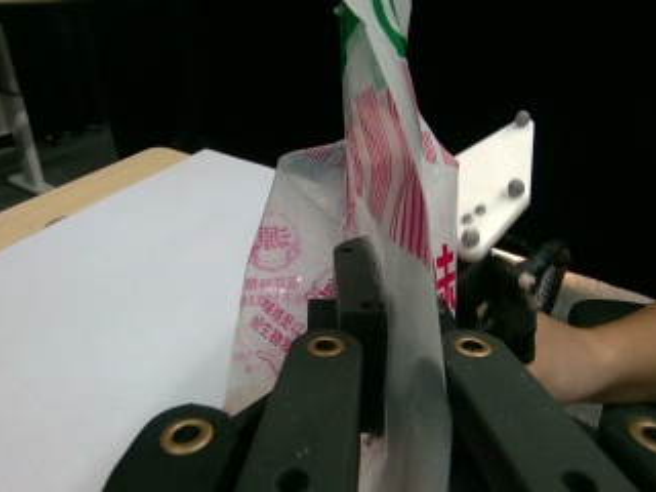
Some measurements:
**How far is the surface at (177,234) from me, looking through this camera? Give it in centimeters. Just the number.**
50.4

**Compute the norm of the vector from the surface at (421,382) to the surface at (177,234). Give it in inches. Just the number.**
18.6

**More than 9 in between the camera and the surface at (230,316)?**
Yes

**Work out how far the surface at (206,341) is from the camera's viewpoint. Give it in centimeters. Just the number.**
38.3

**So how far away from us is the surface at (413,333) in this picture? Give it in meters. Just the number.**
0.073

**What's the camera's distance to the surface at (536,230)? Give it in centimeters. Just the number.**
138.8

